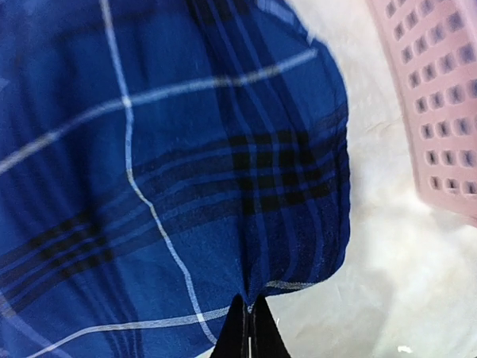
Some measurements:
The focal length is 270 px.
The three-part move needed to put the fingertips on the pink basket at (432, 24) is 3.4 inches to the right, 4.3 inches up and 2.0 inches forward.
Measured against the claw, the plaid cloth at (169, 159) lies left.
Seen from the camera, the plaid cloth at (169, 159) lies at a depth of 5.5 inches.
